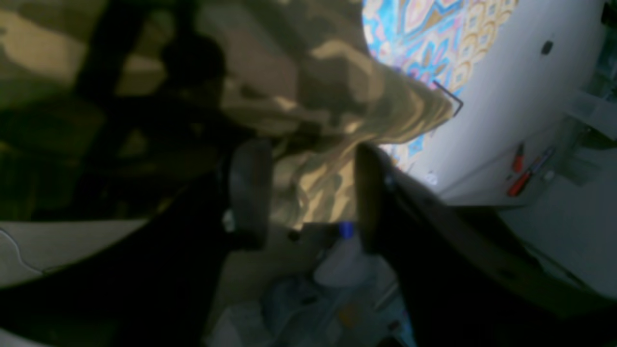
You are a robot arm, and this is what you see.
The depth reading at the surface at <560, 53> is forty-five centimetres.
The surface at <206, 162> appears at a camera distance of fifteen centimetres.
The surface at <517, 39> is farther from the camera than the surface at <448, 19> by ten centimetres.
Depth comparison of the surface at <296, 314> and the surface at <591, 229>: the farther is the surface at <296, 314>.
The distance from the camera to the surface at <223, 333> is one hundred fifty centimetres.
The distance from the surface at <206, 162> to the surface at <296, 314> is one hundred fifty-one centimetres.
